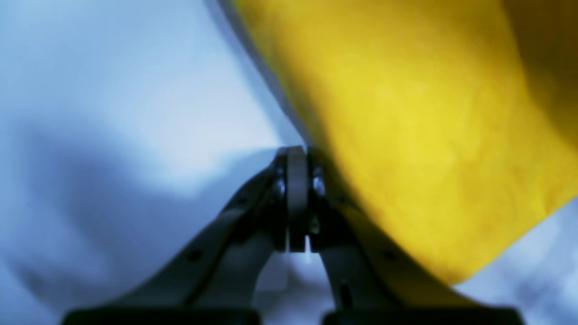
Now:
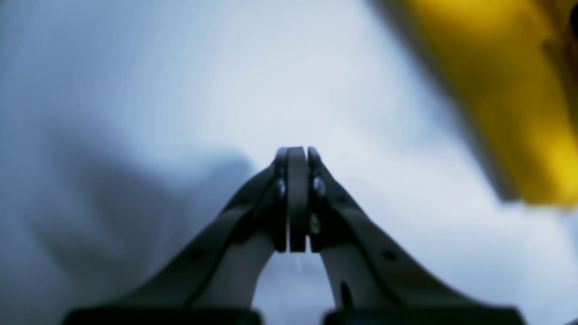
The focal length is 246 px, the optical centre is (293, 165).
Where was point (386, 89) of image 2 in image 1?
[233, 157]
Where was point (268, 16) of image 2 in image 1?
[60, 72]
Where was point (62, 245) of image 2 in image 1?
out of view
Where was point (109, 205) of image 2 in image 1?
out of view
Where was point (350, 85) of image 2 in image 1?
[186, 157]
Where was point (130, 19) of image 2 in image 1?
out of view
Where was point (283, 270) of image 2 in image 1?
out of view
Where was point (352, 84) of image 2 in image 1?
[188, 155]
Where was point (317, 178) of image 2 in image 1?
on the gripper
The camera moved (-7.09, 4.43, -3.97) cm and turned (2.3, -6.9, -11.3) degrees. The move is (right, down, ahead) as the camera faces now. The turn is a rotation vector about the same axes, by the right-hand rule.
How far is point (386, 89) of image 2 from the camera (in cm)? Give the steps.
In image 1: (233, 157)
Lens distortion: small
Corrected for the turn = (233, 157) rotated by (-2.3, 6.9, 11.3) degrees = (265, 158)
Parallax in x = 265 − 386 = -121 px
Pixels from centre = 265 − 293 = -28 px
Depth = (focal length × move right − pixels from centre × move ahead) / parallax = (246 × (-7.09) − (-28) × (-3.97)) / (-121) = (-1744.14 − 111.16) / (-121) = -1855.3 / (-121) = 15.3 cm
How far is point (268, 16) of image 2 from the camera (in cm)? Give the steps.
In image 1: (60, 72)
Lens distortion: small
Corrected for the turn = (60, 72) rotated by (-2.3, 6.9, 11.3) degrees = (132, 55)
Parallax in x = 132 − 268 = -136 px
Pixels from centre = 132 − 293 = -161 px
Depth = (focal length × move right − pixels from centre × move ahead) / parallax = (246 × (-7.09) − (-161) × (-3.97)) / (-136) = (-1744.14 − 639.17) / (-136) = -2383.31 / (-136) = 17.5 cm
